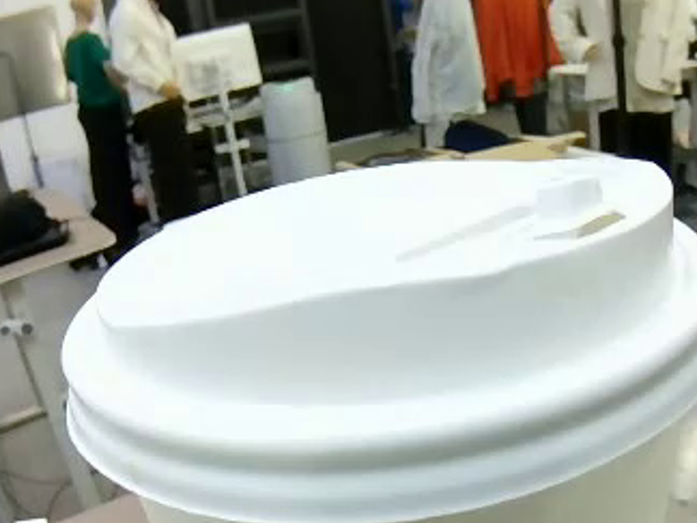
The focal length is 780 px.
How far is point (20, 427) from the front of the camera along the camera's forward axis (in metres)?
2.96

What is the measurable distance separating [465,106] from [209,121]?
212.4cm

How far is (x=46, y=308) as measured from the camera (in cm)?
413.2

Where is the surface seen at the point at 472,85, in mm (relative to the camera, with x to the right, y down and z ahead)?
(575, -844, 3637)

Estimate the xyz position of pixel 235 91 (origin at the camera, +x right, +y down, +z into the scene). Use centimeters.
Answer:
(-80.2, -121.1, 545.6)

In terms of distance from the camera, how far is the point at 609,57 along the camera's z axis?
298.3cm

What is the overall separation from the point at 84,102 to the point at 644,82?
3.22 meters

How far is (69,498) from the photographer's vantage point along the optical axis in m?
2.43

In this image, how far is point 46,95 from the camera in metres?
5.94

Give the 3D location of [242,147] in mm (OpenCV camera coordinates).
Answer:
(-731, -789, 5335)

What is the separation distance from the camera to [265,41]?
21.725 feet

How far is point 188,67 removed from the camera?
486.1 centimetres

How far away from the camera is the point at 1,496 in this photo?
2.03 m

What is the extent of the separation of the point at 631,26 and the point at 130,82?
2585 millimetres

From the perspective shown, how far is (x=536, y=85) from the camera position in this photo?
15.787ft
